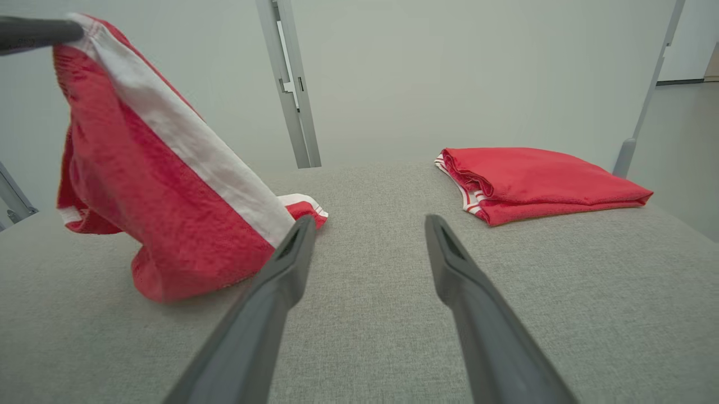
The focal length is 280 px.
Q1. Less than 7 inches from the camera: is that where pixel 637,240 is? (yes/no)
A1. No.

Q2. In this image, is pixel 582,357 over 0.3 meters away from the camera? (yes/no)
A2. No.

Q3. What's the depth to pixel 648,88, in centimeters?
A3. About 72.7 centimeters.

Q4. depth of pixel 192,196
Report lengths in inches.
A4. 8.0 inches or so.

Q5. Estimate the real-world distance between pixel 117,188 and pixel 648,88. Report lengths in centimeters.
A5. It's about 114.4 centimeters.

